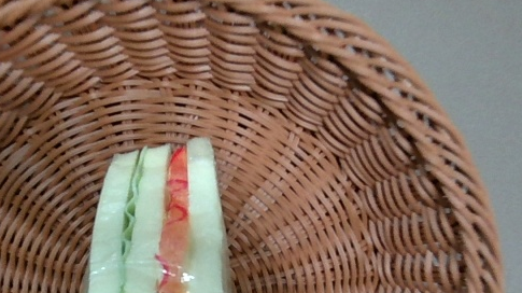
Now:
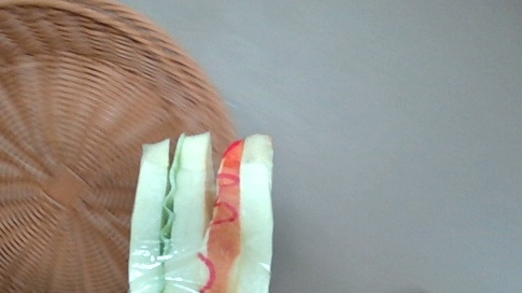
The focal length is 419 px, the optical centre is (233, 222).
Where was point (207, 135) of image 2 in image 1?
moved
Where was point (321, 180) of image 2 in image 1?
out of view
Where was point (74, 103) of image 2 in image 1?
hidden
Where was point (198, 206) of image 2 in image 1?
moved
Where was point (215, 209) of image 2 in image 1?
moved
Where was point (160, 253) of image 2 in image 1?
moved
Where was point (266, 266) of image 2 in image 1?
moved
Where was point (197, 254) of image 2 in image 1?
moved
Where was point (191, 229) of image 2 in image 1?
moved
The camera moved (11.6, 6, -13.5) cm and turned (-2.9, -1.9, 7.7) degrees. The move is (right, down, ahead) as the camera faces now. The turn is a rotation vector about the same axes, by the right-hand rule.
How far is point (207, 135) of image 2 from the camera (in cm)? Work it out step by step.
Match in image 1: it moved, so can't triangulate
Estimated depth ≈ 13.2 cm
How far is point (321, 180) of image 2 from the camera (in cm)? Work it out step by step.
Match in image 1: out of view, so can't triangulate
Estimated depth ≈ 37.2 cm
